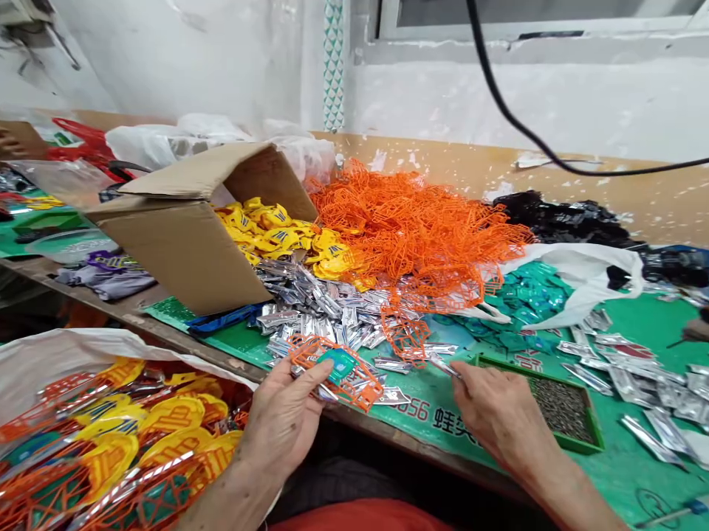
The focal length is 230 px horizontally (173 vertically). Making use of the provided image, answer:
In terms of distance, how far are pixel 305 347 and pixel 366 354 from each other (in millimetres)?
117

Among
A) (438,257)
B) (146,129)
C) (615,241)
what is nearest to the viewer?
(438,257)

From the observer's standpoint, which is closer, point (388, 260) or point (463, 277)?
point (463, 277)

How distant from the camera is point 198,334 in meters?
0.373

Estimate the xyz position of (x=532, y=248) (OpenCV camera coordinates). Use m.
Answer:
(0.393, -0.051, 0.489)

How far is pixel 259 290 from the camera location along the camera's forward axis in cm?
38.9

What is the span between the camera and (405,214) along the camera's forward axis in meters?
0.595

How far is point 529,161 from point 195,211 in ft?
2.868

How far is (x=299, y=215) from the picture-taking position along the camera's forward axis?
608mm

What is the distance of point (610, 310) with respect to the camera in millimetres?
451

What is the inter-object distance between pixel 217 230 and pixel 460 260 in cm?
40.9

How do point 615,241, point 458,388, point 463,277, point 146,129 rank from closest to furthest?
point 458,388 < point 463,277 < point 615,241 < point 146,129

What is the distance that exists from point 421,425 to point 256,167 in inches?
25.78

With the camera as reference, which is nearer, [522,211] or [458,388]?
[458,388]

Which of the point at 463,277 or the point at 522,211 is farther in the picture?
the point at 522,211

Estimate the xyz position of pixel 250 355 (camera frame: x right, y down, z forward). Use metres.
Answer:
(-0.153, 0.178, 0.359)

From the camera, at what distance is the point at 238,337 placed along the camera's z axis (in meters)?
0.383

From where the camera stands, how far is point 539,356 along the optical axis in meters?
0.356

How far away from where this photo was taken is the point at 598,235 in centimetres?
53.8

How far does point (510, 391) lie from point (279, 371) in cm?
23.8

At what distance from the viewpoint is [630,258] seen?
405 millimetres

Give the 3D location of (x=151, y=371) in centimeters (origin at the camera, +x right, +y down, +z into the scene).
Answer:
(-33.0, 23.0, 40.5)

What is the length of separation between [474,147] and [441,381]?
2.802 feet
